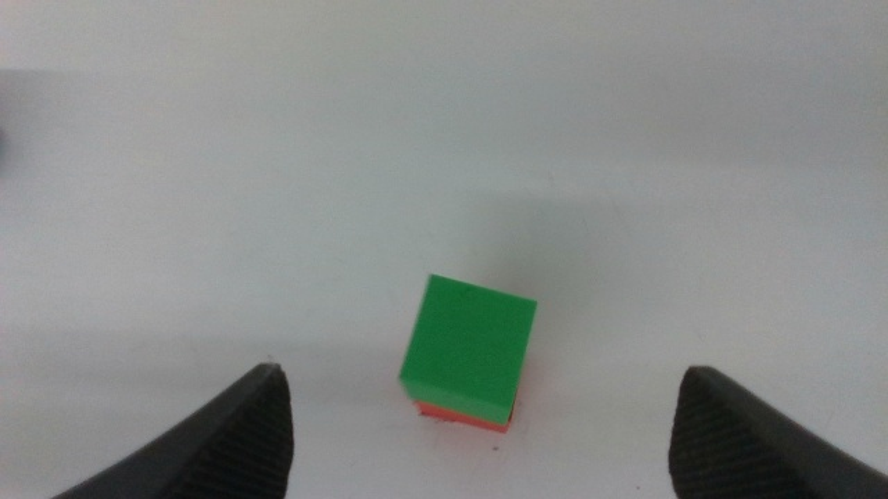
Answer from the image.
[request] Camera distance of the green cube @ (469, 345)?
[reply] around 277 mm
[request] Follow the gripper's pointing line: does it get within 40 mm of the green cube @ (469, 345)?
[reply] no
